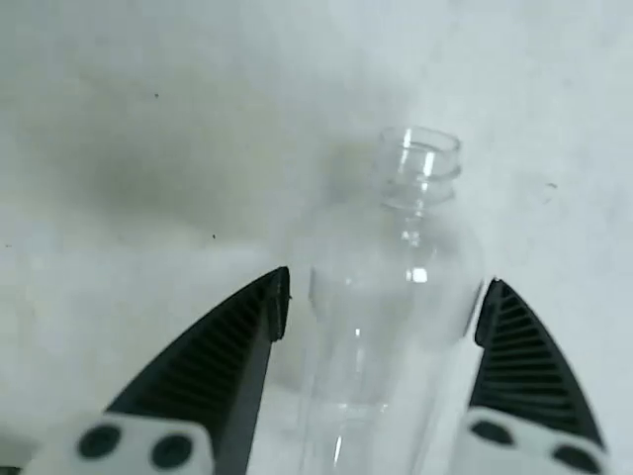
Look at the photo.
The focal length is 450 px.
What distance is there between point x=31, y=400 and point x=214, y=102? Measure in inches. 5.8 inches
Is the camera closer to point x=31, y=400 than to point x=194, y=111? no
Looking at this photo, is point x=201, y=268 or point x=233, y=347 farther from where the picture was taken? It would be point x=201, y=268.
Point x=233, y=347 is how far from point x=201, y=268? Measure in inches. About 2.0 inches.
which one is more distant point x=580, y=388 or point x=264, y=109 Point x=264, y=109 is further away.
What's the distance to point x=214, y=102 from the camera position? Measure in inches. Close to 4.9 inches.
